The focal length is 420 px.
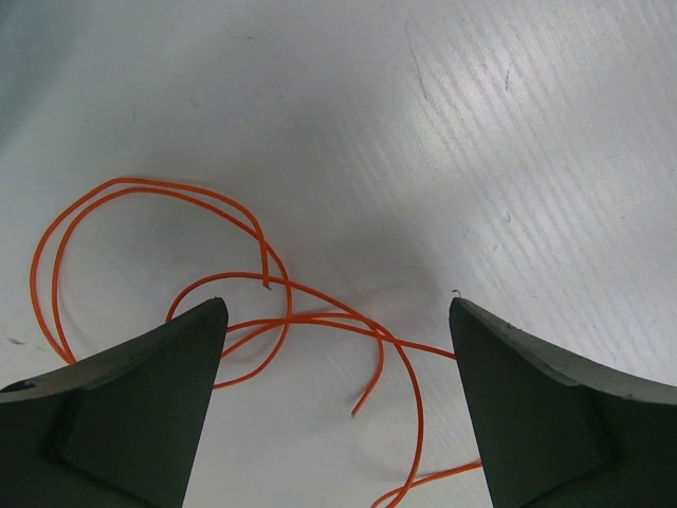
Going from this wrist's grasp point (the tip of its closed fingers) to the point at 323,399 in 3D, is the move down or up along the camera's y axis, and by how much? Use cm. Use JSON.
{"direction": "down", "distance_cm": 4.4}

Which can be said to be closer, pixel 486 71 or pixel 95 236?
pixel 486 71

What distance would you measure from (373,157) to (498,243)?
0.185ft

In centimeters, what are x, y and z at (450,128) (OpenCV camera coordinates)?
(3.7, -4.5, 14.1)

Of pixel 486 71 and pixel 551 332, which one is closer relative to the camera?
pixel 486 71

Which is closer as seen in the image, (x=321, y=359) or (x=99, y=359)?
(x=99, y=359)

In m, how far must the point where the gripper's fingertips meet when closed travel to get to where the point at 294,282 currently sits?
0.024

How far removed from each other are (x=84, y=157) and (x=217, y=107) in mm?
55

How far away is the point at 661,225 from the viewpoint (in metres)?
0.148

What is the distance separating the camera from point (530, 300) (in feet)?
0.526

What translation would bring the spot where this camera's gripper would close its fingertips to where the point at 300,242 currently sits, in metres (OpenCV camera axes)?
(-0.014, -0.024, 0.009)

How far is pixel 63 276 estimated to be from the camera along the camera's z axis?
0.557 ft

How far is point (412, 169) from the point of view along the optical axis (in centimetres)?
14.7

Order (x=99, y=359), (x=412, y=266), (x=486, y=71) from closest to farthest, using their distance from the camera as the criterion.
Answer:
(x=99, y=359)
(x=486, y=71)
(x=412, y=266)

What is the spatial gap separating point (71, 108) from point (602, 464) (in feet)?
0.599

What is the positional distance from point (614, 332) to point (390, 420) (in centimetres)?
9.8

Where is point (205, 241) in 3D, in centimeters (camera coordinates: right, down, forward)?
(-5.2, -0.7, 16.1)

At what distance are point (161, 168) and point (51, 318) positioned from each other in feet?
0.283

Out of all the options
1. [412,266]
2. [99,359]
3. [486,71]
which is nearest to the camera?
[99,359]

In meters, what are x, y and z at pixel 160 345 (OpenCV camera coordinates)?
(-0.043, 0.020, 0.099)

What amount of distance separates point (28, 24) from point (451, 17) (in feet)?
0.463

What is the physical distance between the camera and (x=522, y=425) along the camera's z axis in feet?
0.302

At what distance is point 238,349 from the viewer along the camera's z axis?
0.176 meters

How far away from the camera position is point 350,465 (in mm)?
193

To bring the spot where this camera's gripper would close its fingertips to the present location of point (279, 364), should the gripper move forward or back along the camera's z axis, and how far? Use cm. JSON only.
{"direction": "forward", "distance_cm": 2.7}

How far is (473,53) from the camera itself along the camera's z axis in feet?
0.438

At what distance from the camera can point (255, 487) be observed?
0.202 metres
